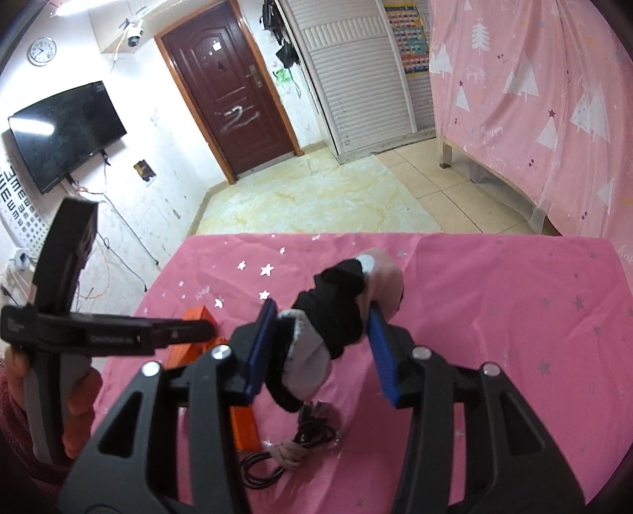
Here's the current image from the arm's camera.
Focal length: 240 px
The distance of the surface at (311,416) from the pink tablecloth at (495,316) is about 0.14 m.
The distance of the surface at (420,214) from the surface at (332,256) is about 1.25 m.
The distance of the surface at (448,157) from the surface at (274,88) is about 1.74 m.
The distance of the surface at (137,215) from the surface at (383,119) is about 2.09 m.
